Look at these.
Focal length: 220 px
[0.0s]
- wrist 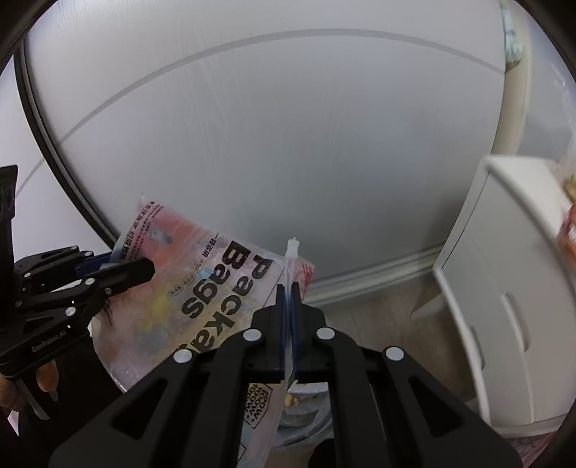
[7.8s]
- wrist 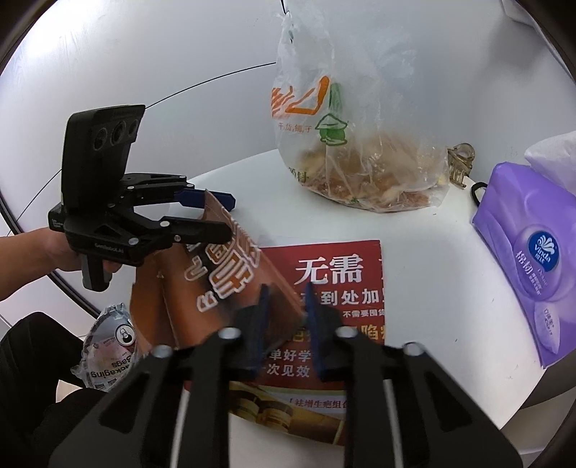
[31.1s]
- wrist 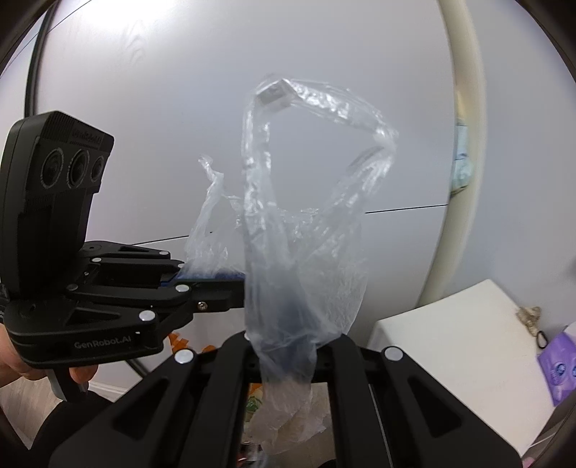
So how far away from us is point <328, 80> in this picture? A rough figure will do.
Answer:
Approximately 31 cm.
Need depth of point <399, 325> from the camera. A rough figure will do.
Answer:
Approximately 33 cm.
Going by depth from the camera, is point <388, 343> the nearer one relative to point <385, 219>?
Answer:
Yes.
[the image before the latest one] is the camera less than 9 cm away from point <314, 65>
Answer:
No.
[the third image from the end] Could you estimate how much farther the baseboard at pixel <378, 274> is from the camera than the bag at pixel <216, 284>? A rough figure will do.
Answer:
Approximately 42 cm.
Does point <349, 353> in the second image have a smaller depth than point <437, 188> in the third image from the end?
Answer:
Yes.
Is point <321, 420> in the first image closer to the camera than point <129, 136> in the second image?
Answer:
No.
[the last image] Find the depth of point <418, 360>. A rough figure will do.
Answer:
Approximately 26 cm.
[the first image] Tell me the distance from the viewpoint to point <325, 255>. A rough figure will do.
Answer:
Approximately 53 cm.
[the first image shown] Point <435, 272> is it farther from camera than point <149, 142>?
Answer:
Yes.
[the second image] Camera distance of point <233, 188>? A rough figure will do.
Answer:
Approximately 25 cm.
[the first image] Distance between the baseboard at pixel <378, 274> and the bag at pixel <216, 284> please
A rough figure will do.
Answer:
Approximately 53 cm.
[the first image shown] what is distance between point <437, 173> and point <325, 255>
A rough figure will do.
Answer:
Approximately 33 cm.
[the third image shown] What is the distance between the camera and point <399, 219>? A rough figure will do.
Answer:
Approximately 46 cm.
